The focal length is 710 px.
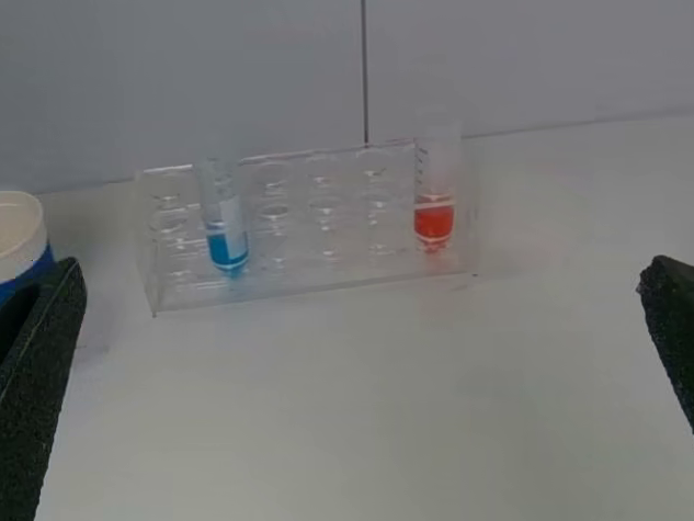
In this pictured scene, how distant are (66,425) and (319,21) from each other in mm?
359

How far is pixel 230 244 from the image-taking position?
0.50 meters

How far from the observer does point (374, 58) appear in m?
0.60

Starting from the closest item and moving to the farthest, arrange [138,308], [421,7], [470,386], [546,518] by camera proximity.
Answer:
1. [546,518]
2. [470,386]
3. [138,308]
4. [421,7]

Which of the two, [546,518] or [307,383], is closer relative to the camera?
[546,518]

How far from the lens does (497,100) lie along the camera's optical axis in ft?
2.13

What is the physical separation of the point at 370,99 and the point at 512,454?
0.34m

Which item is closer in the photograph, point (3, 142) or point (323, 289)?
point (323, 289)

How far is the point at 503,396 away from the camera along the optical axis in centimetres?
43.5

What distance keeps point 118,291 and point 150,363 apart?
82 mm

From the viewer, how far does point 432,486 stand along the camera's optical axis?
39.2cm

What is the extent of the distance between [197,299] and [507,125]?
1.118ft

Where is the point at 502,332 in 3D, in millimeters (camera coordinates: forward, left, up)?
(472, -102, -48)

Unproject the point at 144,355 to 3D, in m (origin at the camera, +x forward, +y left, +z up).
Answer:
(0.471, 0.138, -0.065)

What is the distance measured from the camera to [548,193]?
580 mm

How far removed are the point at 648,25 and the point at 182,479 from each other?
52.1 centimetres

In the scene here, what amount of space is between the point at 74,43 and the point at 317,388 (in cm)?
33.9

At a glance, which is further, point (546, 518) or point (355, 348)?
point (355, 348)

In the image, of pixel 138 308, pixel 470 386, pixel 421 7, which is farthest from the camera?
pixel 421 7

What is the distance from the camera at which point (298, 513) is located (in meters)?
0.38

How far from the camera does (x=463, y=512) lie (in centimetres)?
38.0

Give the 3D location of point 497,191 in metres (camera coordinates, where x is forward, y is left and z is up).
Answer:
(0.586, -0.121, 0.055)

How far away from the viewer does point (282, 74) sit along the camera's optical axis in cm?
59.9
